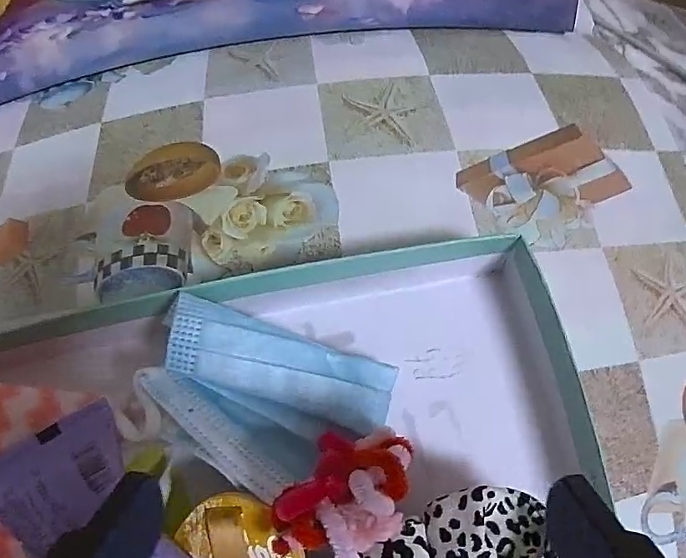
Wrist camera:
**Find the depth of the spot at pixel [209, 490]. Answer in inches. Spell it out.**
seven inches

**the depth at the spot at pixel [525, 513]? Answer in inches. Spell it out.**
six inches

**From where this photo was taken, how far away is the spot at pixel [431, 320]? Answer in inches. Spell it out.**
nine inches

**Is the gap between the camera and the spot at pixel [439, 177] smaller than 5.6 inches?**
nope

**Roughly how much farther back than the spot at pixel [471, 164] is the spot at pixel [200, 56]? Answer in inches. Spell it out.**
two inches

